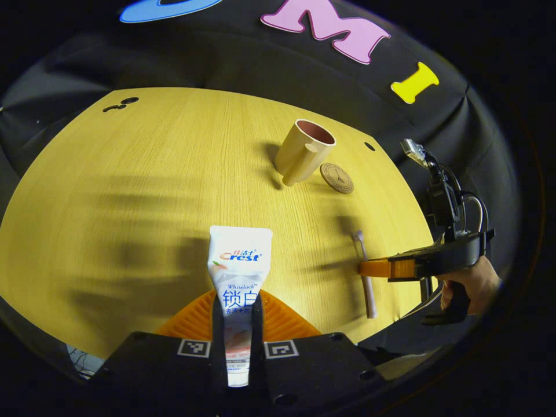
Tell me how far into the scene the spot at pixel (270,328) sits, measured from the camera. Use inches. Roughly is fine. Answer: 3 inches
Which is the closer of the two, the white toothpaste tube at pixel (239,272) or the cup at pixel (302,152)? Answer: the white toothpaste tube
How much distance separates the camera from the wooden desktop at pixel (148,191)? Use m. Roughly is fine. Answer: 0.21 meters
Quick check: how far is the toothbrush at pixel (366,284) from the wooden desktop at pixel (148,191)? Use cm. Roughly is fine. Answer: 39 centimeters
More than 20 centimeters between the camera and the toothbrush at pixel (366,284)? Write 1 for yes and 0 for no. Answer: 1
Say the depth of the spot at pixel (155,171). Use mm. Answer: 235 millimeters
